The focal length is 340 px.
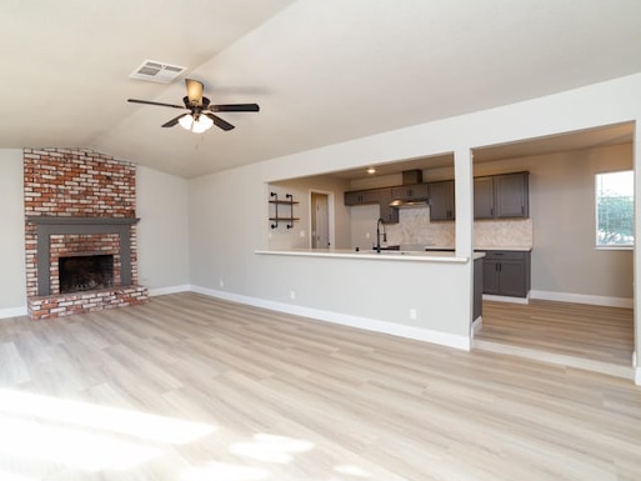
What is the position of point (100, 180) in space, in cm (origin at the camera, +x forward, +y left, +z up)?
(615, 416, 113)

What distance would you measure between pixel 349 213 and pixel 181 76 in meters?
5.44

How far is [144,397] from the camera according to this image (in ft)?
8.79

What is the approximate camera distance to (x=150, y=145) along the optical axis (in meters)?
5.57

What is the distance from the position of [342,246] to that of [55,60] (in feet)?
20.6

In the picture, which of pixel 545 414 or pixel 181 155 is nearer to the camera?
pixel 545 414

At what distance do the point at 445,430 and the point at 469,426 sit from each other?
17cm

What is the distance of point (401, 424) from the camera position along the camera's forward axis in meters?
2.39

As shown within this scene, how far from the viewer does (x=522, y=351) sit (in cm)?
371

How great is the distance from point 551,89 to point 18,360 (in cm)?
586

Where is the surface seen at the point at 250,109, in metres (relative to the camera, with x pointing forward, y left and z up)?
(3.05, 0.64, 1.18)

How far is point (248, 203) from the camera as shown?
6230 millimetres

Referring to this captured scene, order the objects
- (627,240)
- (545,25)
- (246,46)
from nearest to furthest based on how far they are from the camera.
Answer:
(545,25), (246,46), (627,240)

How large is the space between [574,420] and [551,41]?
265cm

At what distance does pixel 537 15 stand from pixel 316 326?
3889 mm

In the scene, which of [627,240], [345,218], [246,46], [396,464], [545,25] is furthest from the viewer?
[345,218]

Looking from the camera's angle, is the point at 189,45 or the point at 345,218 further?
the point at 345,218

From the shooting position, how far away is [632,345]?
12.7 ft

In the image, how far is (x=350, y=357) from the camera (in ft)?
11.8

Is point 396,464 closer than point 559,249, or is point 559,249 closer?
point 396,464

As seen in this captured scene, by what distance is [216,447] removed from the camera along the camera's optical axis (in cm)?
207

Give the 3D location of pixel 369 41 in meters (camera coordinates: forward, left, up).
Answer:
(2.78, -0.37, 1.57)

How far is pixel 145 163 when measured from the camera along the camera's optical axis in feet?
21.5
